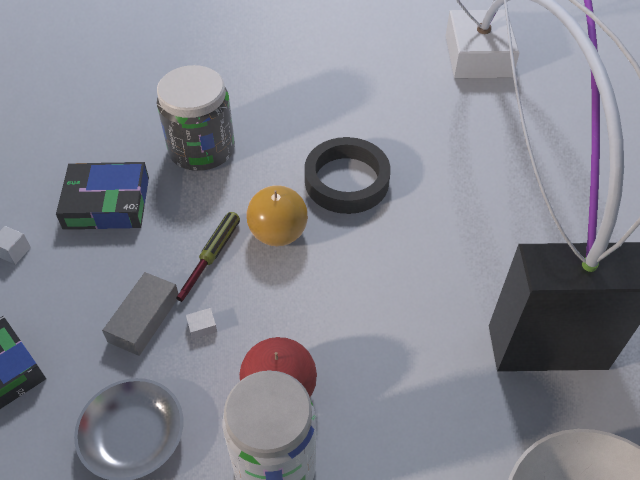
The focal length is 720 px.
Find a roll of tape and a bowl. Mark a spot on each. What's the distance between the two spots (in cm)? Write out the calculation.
Roll of tape: at (342, 198), depth ~ 82.4 cm
Bowl: at (128, 429), depth ~ 67.7 cm
Offset in the image plane ~ 30.4 cm
Depth offset = 82.4 - 67.7 = 14.7 cm
Total distance = sqrt(offset in the image plane**2 + depth offset**2) = sqrt(30.4**2 + 14.7**2) = 33.8 cm
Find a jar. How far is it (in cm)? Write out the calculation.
Position in the image: (196, 117)
Edge pixels: (187, 66), (204, 169)
Apparent span = sqrt((204 - 187)**2 + (169 - 66)**2) = 104 px
Real span ~ 12.1 cm
Distance from the camera = focal length * real span / apparent span = 720 * 12.1 / 104 = 83.8 cm
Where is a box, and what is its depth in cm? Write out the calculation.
Position in the image: (103, 196)
Edge pixels: (60, 196), (145, 194)
Apparent span = sqrt((145 - 60)**2 + (196 - 194)**2) = 85 px
Real span ~ 9.4 cm
Distance from the camera = focal length * real span / apparent span = 720 * 9.4 / 85 = 79.6 cm
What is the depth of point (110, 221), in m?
0.816
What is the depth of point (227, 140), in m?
0.865
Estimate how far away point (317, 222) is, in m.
0.834
